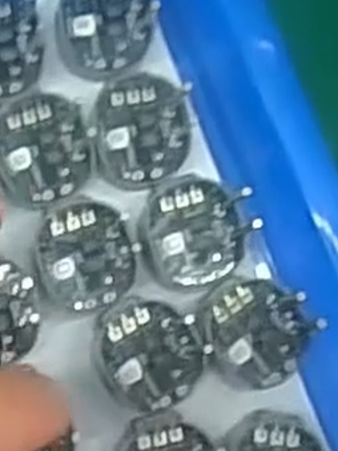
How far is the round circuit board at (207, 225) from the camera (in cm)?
25.3
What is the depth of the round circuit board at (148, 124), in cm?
25.6
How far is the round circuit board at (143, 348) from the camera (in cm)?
24.8
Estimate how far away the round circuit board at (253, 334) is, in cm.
25.0
